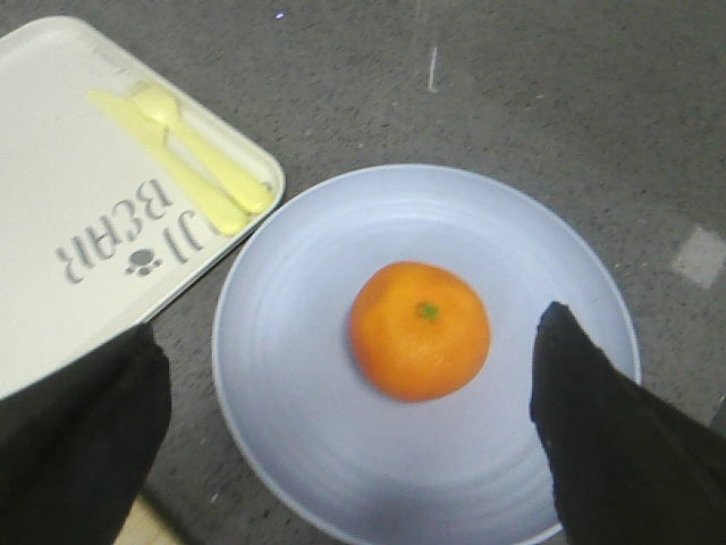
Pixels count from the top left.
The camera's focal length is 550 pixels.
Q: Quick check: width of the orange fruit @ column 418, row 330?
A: 0.071 m
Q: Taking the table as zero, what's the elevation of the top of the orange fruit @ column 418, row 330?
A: 0.061 m
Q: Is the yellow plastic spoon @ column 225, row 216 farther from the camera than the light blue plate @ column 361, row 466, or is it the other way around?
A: The yellow plastic spoon
